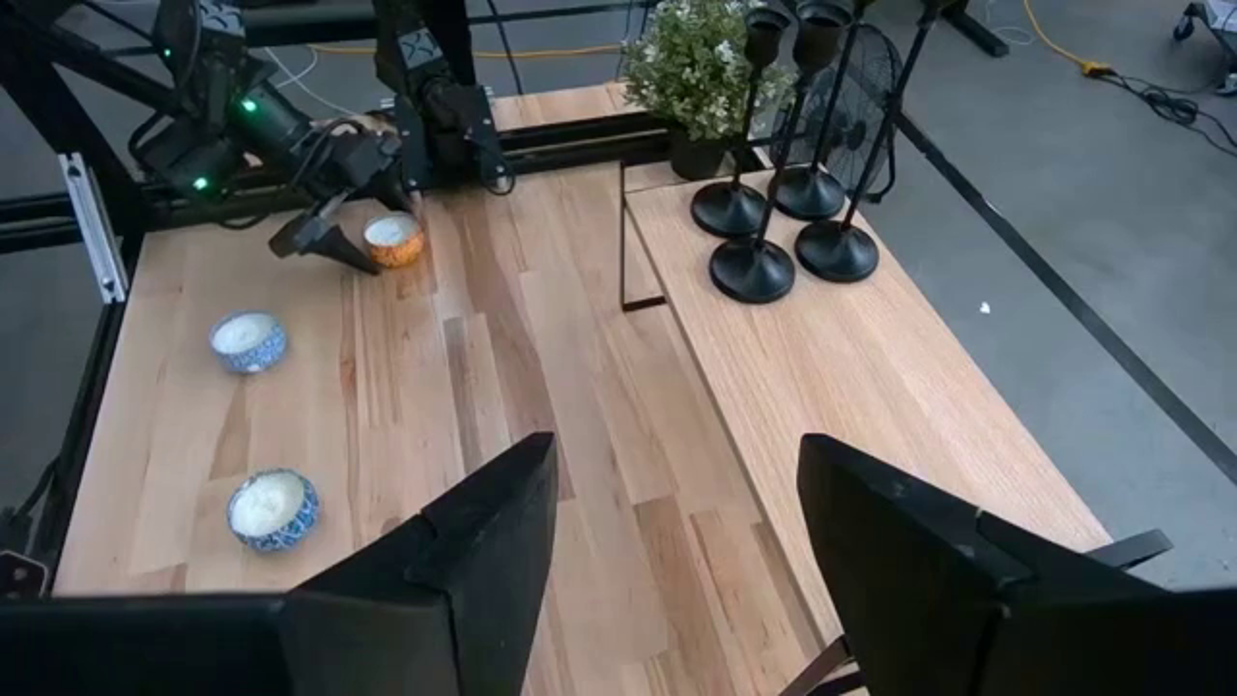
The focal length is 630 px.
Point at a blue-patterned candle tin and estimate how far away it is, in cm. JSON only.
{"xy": [281, 482], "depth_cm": 49.9}
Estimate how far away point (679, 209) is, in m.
0.55
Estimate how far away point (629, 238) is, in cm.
74.4
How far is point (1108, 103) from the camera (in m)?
2.62
